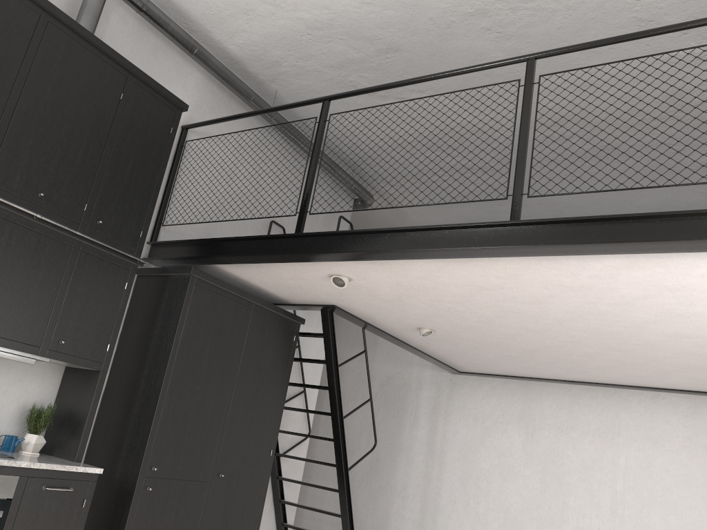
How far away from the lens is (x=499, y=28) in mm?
4512

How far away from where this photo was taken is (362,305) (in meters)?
5.02

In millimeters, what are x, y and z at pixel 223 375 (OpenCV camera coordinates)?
(-992, 804, 4664)

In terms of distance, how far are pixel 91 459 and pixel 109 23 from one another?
125 inches

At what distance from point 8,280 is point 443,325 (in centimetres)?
325

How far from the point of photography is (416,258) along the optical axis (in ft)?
11.8

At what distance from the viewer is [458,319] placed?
16.2 ft

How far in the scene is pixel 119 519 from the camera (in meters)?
3.97

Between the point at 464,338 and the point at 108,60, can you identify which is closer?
the point at 108,60

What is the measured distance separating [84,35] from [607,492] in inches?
244

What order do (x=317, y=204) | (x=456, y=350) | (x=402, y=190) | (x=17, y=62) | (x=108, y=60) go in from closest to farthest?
(x=17, y=62), (x=108, y=60), (x=456, y=350), (x=317, y=204), (x=402, y=190)

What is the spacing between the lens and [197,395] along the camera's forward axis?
444 cm

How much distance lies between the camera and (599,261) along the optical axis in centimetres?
320

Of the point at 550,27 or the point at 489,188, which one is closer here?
the point at 550,27

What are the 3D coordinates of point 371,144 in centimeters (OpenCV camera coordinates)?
(19, -134, 651)

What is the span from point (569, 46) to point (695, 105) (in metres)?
2.21

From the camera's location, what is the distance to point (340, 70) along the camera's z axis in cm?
534

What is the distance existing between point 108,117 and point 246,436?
2.59 metres

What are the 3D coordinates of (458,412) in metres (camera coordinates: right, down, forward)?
(1.26, 1.71, 7.38)

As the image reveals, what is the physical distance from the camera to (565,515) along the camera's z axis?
21.0 feet

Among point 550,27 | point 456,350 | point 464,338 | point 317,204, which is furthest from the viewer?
point 317,204

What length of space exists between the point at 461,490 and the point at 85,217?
5.18m

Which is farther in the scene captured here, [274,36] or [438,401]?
[438,401]
